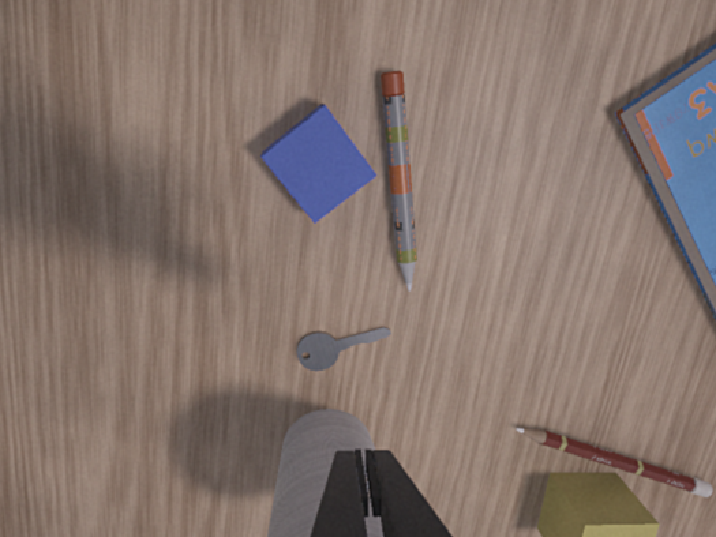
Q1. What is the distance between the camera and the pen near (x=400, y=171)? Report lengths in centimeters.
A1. About 24.3 centimeters from the camera.

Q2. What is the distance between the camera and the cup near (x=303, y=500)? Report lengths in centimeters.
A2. About 21.9 centimeters from the camera.

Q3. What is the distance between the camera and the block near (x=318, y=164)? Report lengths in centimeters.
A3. About 22.8 centimeters from the camera.

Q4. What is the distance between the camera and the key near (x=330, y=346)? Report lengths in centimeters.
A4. About 27.3 centimeters from the camera.

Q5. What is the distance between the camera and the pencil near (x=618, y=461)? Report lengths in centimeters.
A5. About 31.1 centimeters from the camera.

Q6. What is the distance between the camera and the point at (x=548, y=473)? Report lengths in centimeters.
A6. About 31.9 centimeters from the camera.

